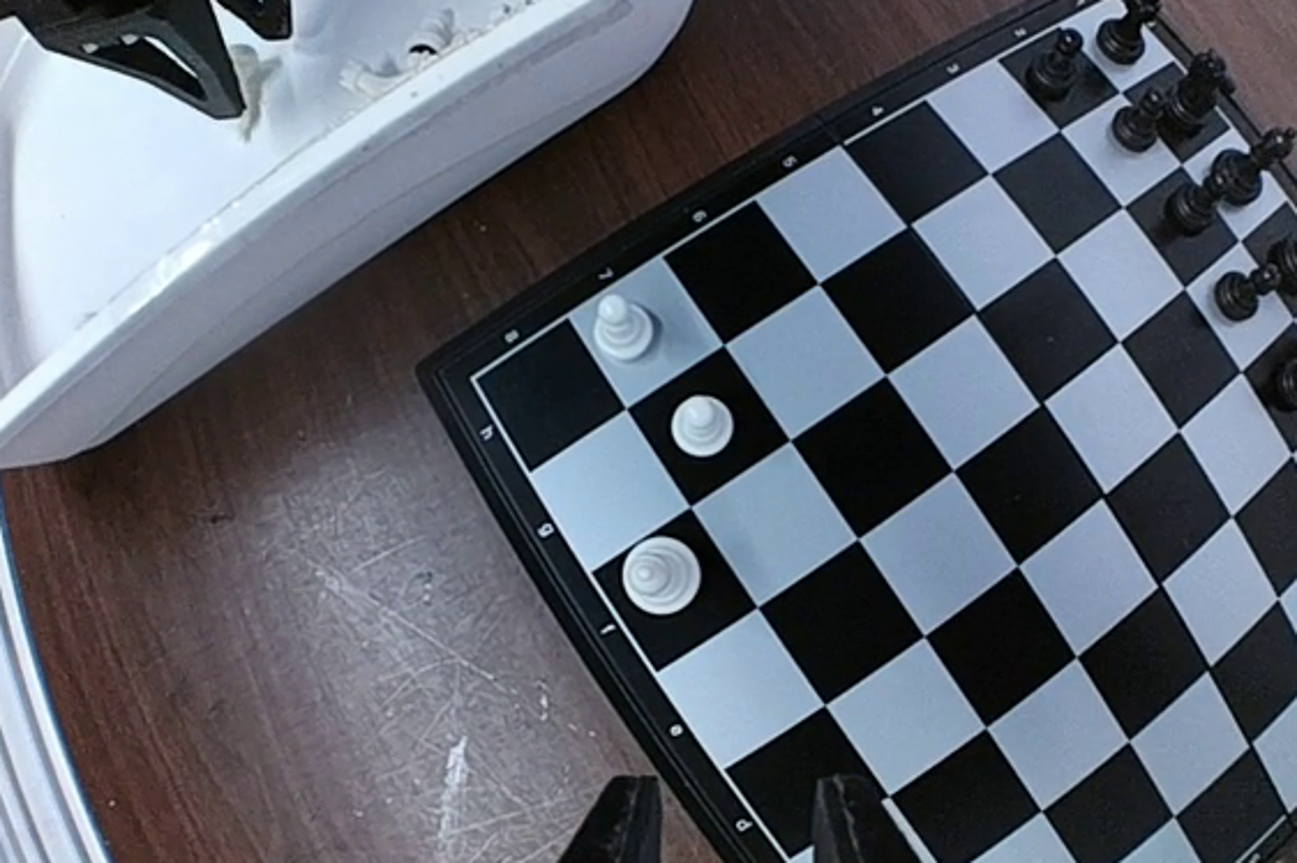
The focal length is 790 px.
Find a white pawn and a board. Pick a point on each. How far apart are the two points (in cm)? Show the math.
White pawn: pixel (658, 575), depth ≈ 19.3 cm
Board: pixel (1039, 578), depth ≈ 19.6 cm
Offset in the image plane ≈ 10.1 cm
Depth offset = 19.6 - 19.3 = 0.3 cm
Total distance = √(offset in the image plane² + depth offset²) = √(10.1² + 0.3²) = 10.1 cm
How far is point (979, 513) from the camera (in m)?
0.200
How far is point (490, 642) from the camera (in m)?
0.214
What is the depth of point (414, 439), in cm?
22.7
